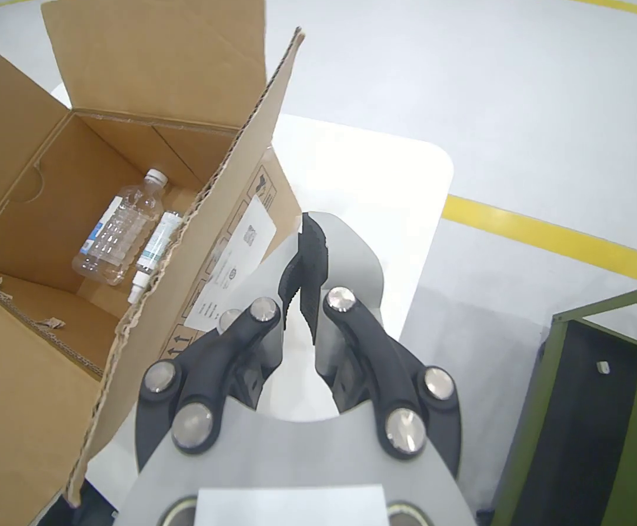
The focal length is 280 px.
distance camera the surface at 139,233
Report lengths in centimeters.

The depth is 39.5 centimeters.

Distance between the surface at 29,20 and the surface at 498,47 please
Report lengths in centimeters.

Straight line: 413.0 centimeters.

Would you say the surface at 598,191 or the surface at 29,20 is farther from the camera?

The surface at 29,20 is further away.

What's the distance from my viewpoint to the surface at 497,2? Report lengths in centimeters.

Close to 129.2 centimeters.

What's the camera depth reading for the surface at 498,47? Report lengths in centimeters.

Depth: 119.8 centimeters.

